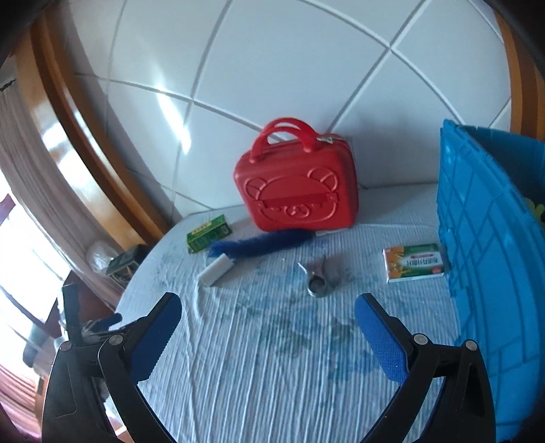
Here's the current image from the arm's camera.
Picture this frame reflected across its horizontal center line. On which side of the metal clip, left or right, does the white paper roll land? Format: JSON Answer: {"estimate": "left"}
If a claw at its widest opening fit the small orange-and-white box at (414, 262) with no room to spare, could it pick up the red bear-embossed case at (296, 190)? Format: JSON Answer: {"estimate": "no"}
